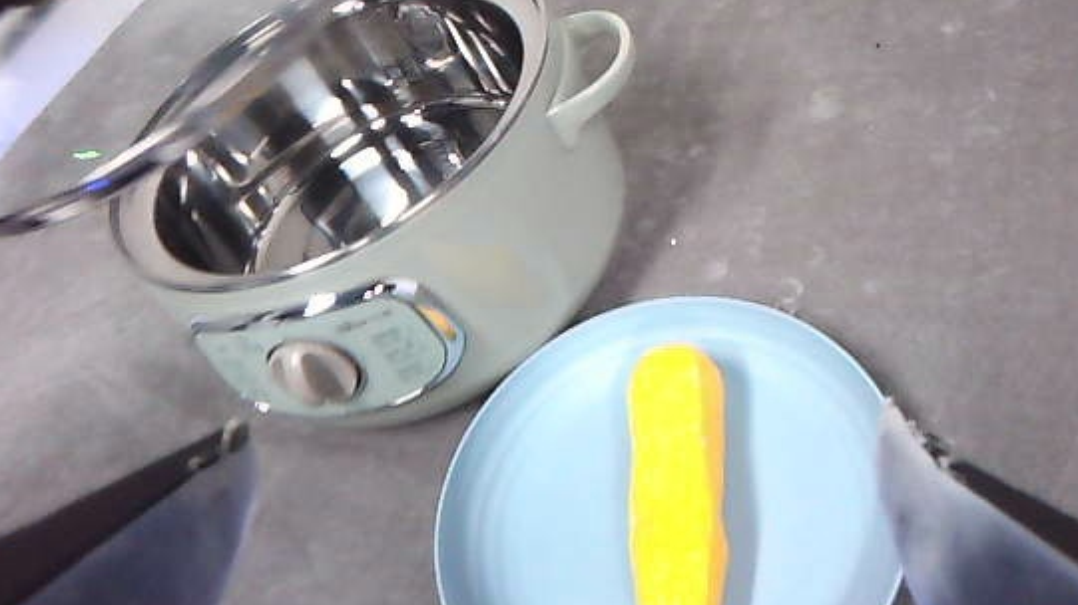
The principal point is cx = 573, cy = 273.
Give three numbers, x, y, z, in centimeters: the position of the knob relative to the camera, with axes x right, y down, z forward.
(-11.4, 4.2, 39.0)

